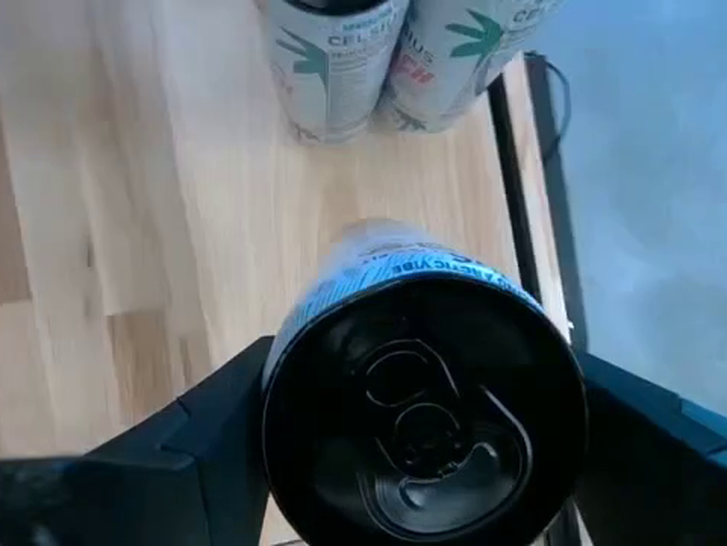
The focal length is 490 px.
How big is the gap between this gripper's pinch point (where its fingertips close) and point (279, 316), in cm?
20.1

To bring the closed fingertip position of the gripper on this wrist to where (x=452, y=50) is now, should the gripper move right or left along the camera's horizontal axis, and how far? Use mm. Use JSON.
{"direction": "right", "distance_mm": 21}

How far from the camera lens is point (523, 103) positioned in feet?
1.121

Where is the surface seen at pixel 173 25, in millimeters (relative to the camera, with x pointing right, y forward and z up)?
(-114, 297, 149)

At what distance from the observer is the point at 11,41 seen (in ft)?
1.085

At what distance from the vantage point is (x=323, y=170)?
303 mm

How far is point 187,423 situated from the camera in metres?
0.066

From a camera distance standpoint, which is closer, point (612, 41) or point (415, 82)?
point (415, 82)

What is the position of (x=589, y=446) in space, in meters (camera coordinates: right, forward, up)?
(0.039, 0.082, -0.030)

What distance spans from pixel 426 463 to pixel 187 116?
0.906 ft

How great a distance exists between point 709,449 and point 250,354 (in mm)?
73

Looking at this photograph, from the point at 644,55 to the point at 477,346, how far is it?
1.460 metres

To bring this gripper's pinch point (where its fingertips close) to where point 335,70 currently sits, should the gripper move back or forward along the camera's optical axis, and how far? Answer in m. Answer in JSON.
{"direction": "forward", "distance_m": 0.074}

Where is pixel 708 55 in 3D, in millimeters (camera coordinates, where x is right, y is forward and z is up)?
(899, 1242, 567)

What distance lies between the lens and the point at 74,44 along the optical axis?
334 mm

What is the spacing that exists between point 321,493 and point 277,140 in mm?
253

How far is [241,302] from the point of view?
298 millimetres

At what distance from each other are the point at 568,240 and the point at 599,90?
39.0 centimetres

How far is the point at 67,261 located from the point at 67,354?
0.202 ft

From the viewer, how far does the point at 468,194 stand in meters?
0.309

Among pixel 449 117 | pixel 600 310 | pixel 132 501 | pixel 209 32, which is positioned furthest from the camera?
pixel 600 310

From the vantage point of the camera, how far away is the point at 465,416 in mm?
82

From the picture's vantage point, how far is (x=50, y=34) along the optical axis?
33.3 cm

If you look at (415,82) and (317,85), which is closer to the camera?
(317,85)

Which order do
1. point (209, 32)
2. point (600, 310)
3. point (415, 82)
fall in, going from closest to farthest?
1. point (415, 82)
2. point (209, 32)
3. point (600, 310)

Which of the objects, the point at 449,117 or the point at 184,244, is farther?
the point at 184,244

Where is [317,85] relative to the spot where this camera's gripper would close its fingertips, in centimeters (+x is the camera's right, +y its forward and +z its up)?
(-3.2, 9.0, 9.4)
